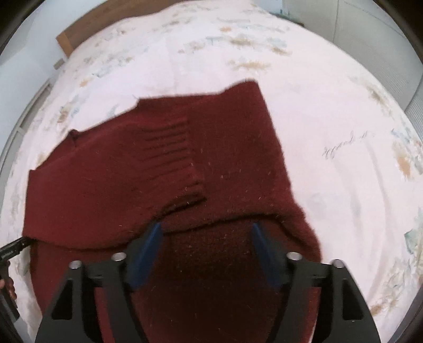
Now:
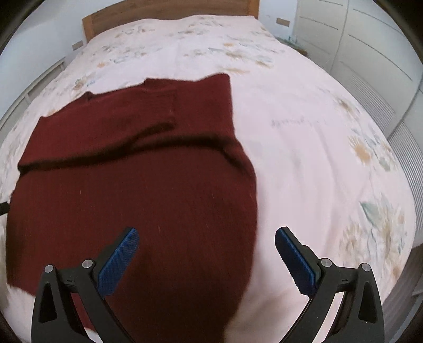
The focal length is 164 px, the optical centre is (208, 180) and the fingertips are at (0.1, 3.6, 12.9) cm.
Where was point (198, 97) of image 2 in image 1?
[226, 132]
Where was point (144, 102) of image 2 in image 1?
[147, 149]
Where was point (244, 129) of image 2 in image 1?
[299, 175]
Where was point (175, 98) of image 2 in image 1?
[192, 138]
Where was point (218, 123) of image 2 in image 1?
[270, 185]
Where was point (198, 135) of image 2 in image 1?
[245, 211]
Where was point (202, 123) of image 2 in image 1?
[246, 186]
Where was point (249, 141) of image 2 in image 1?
[307, 196]
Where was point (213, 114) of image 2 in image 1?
[259, 165]
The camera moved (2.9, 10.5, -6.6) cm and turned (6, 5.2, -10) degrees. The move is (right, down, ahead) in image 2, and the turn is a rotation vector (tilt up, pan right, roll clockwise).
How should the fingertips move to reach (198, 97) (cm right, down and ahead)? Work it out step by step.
In image 1: (226, 132)
Lens distortion: too large to triangulate
Estimated depth ≈ 25.0 cm
Right of the camera ≈ -1.8 cm
Down from the camera ≈ -14.0 cm
From the fingertips = (right, down, depth) - fingertips = (-1.8, -14.0, 25.0) - (0.1, 3.6, 12.9) = (-1.9, -17.6, 12.1) cm
If I closed now, would that point be between the fingertips? no
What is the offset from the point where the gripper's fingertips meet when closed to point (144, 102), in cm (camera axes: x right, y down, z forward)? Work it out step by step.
In image 1: (147, 149)
Lens distortion: too large to triangulate
Estimated depth ≈ 25.4 cm
Right of the camera ≈ -11.6 cm
Down from the camera ≈ -14.2 cm
From the fingertips = (right, down, depth) - fingertips = (-11.6, -14.2, 25.4) - (0.1, 3.6, 12.9) = (-11.7, -17.8, 12.5) cm
If I closed now, would that point be between the fingertips? no
